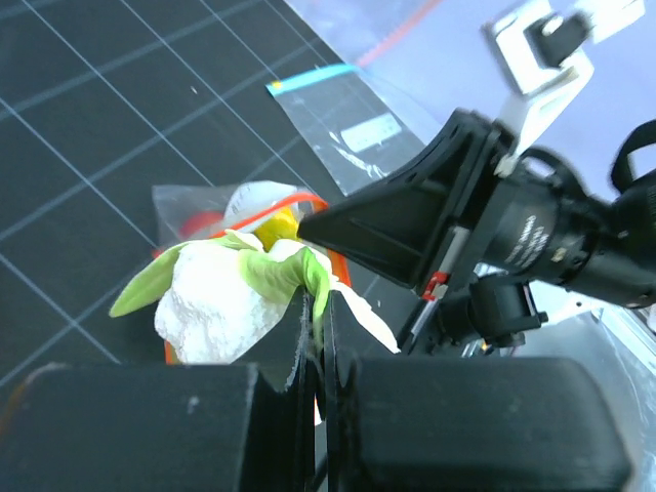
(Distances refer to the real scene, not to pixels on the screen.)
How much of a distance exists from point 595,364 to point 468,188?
2.235ft

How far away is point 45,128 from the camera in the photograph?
1.419ft

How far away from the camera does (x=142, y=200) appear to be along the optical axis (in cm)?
45.3

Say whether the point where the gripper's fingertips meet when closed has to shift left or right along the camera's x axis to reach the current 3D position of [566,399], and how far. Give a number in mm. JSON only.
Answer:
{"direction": "right", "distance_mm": 23}

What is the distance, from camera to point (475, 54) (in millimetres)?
607

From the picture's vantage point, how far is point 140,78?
504mm

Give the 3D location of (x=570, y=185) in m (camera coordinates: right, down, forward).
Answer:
(0.126, -0.033, 0.208)

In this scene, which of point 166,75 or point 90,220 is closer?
point 90,220

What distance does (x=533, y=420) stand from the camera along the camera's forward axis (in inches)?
1.24

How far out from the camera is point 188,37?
1.831 feet

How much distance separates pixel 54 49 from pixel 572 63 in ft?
1.772

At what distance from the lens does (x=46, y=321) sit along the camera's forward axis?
1.230ft

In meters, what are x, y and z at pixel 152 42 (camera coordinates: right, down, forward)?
(-0.235, -0.273, 0.529)

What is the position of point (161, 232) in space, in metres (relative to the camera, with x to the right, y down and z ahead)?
(-0.188, -0.018, 0.450)

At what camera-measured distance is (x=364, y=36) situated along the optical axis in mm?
687

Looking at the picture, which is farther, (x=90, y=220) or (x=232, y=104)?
(x=232, y=104)

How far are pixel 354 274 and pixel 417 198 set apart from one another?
331 mm

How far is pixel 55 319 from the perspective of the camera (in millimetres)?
379

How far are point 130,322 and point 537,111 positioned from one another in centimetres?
39.6

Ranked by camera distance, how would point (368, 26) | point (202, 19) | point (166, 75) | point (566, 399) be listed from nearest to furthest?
point (566, 399) → point (166, 75) → point (202, 19) → point (368, 26)

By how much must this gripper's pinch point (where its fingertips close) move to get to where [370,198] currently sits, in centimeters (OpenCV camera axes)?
(2.7, -4.7, 8.4)

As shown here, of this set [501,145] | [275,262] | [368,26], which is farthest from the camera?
[368,26]

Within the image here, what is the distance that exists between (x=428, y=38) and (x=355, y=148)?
0.693ft

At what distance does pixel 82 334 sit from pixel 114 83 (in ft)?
0.994

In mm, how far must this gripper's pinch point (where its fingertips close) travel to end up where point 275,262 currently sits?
23

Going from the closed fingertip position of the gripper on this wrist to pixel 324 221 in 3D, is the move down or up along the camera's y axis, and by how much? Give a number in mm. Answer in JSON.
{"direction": "up", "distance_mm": 34}

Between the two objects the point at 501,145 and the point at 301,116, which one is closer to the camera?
the point at 501,145
